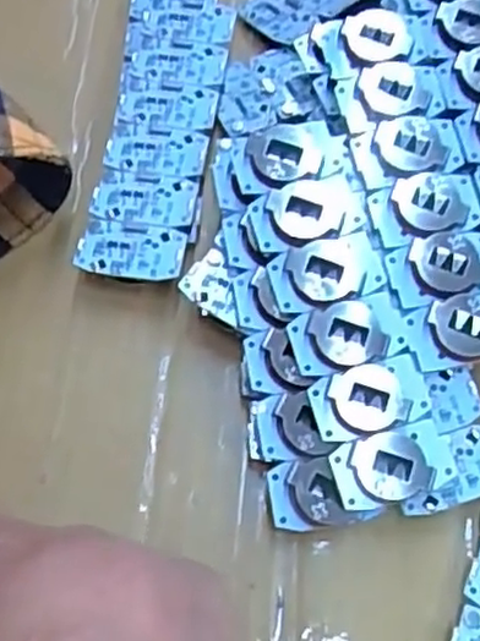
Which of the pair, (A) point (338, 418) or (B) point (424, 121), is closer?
(A) point (338, 418)

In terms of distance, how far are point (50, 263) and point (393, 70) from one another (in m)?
0.115

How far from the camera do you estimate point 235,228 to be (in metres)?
0.230

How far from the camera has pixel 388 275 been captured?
0.721 feet

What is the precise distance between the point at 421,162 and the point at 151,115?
85 mm

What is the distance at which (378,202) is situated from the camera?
0.745 ft

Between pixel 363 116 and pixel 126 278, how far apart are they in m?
0.082

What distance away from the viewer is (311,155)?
227 millimetres

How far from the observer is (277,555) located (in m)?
0.205

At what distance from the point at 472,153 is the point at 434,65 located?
1.23 inches

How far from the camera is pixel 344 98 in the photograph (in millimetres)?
239

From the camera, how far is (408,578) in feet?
0.656

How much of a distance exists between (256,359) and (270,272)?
0.024 metres

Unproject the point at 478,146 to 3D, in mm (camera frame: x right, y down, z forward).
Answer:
(67, -49, 230)

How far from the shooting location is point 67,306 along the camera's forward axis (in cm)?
23.8

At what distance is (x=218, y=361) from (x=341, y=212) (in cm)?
5.4

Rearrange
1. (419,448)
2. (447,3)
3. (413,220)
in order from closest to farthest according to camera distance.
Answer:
(419,448) → (413,220) → (447,3)

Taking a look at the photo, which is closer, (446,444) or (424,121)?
(446,444)

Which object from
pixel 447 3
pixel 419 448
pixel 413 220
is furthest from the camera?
pixel 447 3

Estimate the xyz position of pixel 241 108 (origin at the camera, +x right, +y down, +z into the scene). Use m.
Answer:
(0.001, -0.069, 0.270)

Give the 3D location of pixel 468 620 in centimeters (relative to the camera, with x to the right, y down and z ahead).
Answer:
(5.6, 7.4, 19.1)

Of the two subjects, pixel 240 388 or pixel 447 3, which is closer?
pixel 240 388

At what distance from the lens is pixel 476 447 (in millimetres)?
207
